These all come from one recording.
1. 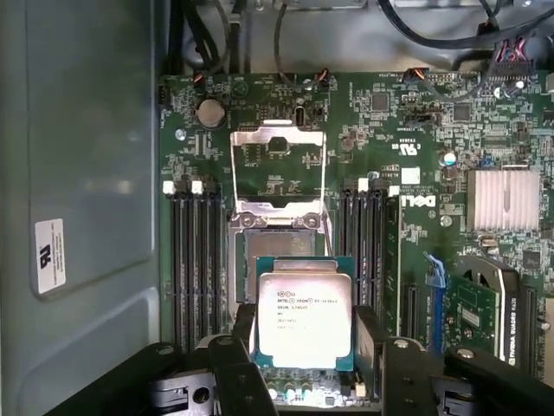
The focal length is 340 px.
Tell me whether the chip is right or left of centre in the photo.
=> right
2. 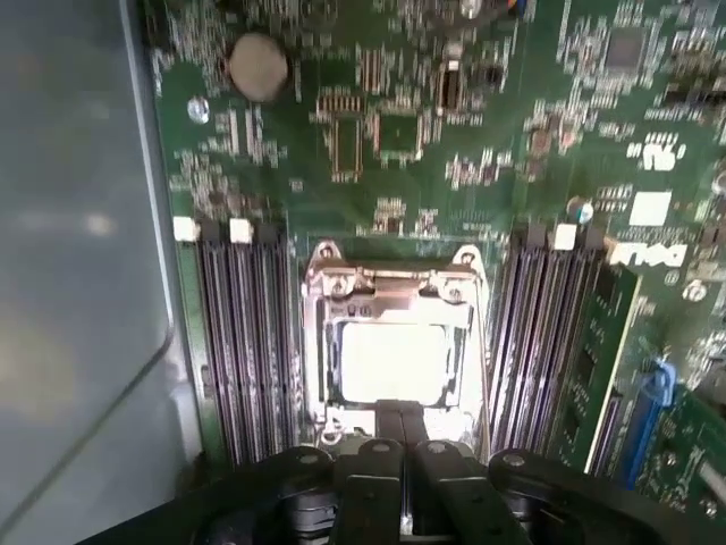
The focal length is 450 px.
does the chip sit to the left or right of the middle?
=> right
